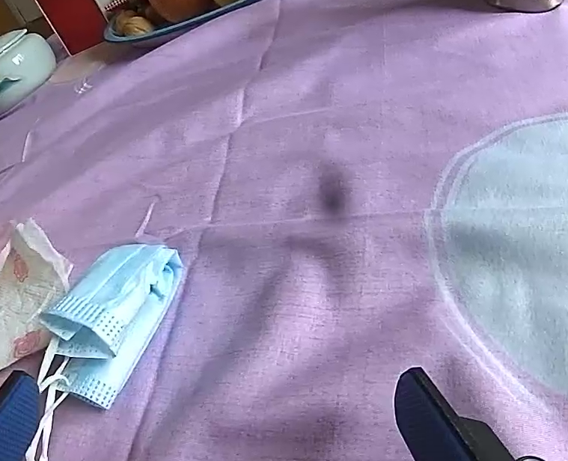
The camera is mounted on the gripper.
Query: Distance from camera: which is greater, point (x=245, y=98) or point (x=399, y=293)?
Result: point (x=245, y=98)
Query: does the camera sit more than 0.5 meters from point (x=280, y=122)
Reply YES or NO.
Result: NO
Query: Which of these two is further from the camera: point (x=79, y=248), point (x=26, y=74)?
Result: point (x=26, y=74)
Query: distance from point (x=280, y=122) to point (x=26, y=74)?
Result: 0.42 meters
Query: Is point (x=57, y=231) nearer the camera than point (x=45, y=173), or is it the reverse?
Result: point (x=57, y=231)
